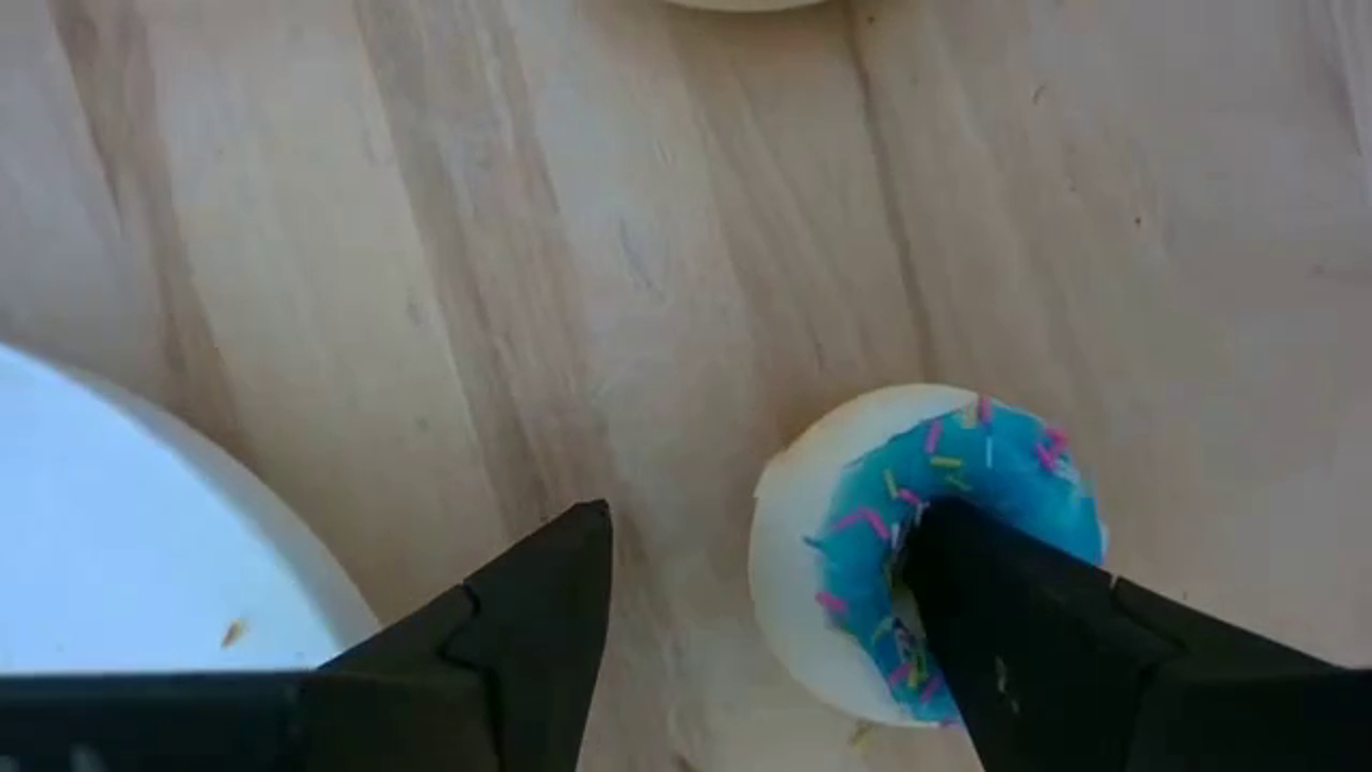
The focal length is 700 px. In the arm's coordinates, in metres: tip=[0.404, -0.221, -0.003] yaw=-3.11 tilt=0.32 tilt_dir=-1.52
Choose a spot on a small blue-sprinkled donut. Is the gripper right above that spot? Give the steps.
Small blue-sprinkled donut: at (942, 464)
Spot straight below the gripper: (755, 515)
Gap right in the picture: about 0.024 m
Gap up in the picture: about 0.009 m
Picture right, in the arm's axes = (cos(yaw), sin(yaw)) = (cos(-3.11), sin(-3.11)) = (-1.000, -0.032)
Picture up, in the arm's axes = (-sin(yaw), cos(yaw)) = (0.032, -1.000)
Move = gap right * picture right + gap up * picture up = 0.024 * (-1.000, -0.032) + 0.009 * (0.032, -1.000) = (-0.024, -0.010) m
Goal = tip + move = (0.404, -0.221) + (-0.024, -0.010) = (0.380, -0.231) m
Distance to move = sqrt((-0.024)^2 + (-0.010)^2) = 0.026 m
Lined up (within 0.02 m)? 0.026 >= 0.02, so no
